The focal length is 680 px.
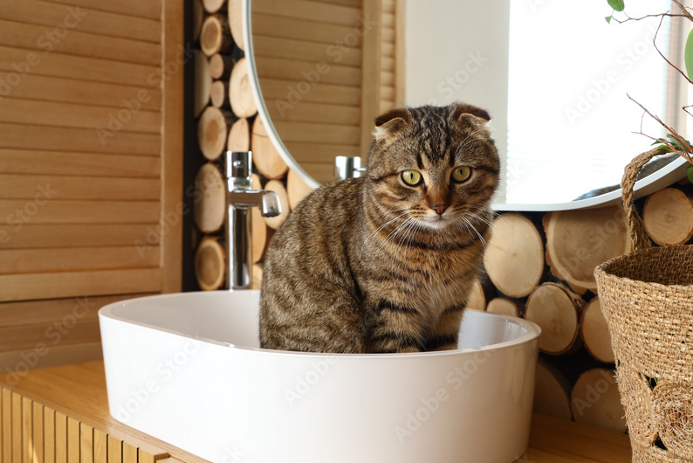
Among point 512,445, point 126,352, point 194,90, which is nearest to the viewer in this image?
point 512,445

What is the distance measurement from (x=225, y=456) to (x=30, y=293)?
2.99ft

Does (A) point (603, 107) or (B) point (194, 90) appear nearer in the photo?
(A) point (603, 107)

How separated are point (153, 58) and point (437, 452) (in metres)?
1.33

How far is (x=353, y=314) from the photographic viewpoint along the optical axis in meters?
1.02

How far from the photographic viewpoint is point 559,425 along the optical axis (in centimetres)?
107

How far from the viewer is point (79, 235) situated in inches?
66.0

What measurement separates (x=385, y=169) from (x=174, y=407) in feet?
1.50

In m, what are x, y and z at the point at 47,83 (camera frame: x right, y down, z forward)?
(-0.69, -0.34, 1.61)

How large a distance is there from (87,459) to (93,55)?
100 centimetres

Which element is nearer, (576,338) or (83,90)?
(576,338)

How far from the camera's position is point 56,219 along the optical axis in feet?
5.38

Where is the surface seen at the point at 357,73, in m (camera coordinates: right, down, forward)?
(0.02, -0.33, 1.45)

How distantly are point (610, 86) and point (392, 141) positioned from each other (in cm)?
34

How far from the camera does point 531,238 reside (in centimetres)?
115

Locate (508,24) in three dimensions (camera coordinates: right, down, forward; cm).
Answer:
(27, -34, 112)

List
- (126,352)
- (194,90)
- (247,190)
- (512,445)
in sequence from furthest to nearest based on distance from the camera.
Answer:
(194,90)
(247,190)
(126,352)
(512,445)

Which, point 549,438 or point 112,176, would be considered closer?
point 549,438

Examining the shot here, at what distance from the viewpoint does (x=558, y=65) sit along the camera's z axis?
1.06m

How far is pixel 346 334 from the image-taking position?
102 centimetres

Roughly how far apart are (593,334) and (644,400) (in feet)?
1.09

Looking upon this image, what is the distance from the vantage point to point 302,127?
1.56 metres

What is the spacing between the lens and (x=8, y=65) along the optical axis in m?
1.57
